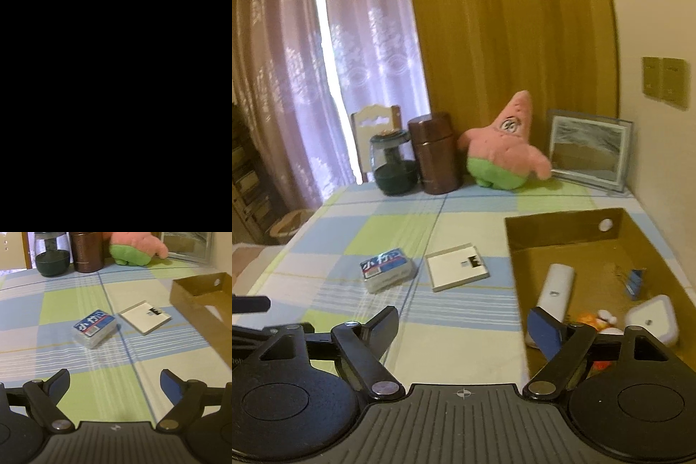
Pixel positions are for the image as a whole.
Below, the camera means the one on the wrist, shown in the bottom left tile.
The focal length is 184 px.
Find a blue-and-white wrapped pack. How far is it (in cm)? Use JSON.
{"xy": [95, 328], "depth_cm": 34.5}
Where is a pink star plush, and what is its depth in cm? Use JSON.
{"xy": [138, 237], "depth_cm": 52.9}
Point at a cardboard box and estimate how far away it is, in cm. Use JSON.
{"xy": [194, 288], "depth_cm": 44.9}
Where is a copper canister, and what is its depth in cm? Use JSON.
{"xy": [86, 242], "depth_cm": 52.3}
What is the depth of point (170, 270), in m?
0.590
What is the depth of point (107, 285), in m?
0.519
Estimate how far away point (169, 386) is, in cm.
12.2
